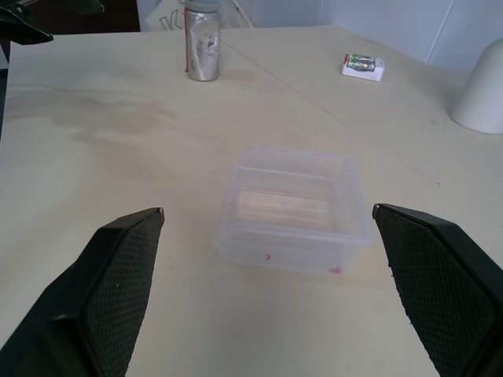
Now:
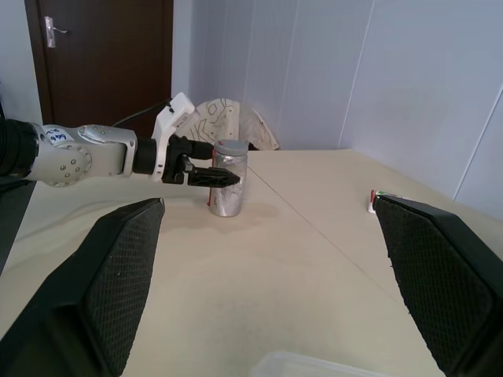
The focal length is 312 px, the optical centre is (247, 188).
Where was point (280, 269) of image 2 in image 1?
[258, 116]
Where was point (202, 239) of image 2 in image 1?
[184, 99]
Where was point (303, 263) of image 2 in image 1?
[279, 112]
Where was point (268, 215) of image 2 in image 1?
[245, 79]
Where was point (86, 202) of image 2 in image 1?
[66, 77]
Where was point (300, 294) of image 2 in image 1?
[275, 132]
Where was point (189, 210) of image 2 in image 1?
[169, 79]
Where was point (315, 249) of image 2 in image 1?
[290, 102]
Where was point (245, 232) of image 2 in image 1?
[224, 93]
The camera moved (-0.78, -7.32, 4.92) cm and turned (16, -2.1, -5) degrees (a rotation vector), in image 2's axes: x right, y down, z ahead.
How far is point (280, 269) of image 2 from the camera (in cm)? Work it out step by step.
In image 1: (258, 116)
Lens distortion: small
Without the rotation = (258, 116) rotated by (-16, 2.1, 5) degrees = (271, 206)
Parallax in y = 206 - 269 = -63 px
Pixels from centre = 206 - 188 = 18 px
Depth = (focal length · move down - pixels from centre · move ahead) / parallax = (312 · (-7.32) - 18 · 4.92) / (-63) = (-2283.84 - 88.56) / (-63) = -2372.4 / (-63) = 37.7 cm
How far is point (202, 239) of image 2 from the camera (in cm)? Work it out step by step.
In image 1: (184, 99)
Lens distortion: small
Without the rotation = (184, 99) rotated by (-16, 2.1, 5) degrees = (202, 184)
Parallax in y = 184 - 239 = -55 px
Pixels from centre = 184 - 188 = -4 px
Depth = (focal length · move down - pixels from centre · move ahead) / parallax = (312 · (-7.32) - (-4) · 4.92) / (-55) = (-2283.84 - (-19.68)) / (-55) = -2264.16 / (-55) = 41.2 cm
